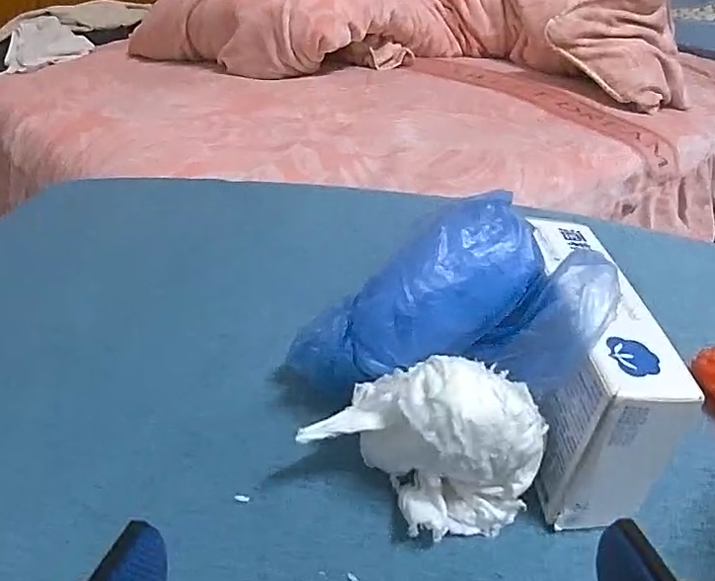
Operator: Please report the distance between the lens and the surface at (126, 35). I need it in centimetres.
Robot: Seen from the camera, the surface at (126, 35) lies at a depth of 140cm.
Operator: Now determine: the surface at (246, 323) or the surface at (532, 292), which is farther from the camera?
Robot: When the surface at (246, 323) and the surface at (532, 292) are compared by camera distance, the farther is the surface at (246, 323).
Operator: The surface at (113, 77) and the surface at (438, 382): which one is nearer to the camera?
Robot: For the surface at (113, 77) versus the surface at (438, 382), closer to the camera is the surface at (438, 382).
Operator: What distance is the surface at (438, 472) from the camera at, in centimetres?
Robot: Judging by eye, the surface at (438, 472) is 16cm from the camera.
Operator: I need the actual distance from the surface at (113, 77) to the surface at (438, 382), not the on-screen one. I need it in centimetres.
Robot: Going straight from the surface at (113, 77) to the surface at (438, 382) covers 99cm.
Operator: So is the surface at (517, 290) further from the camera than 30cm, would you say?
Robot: no
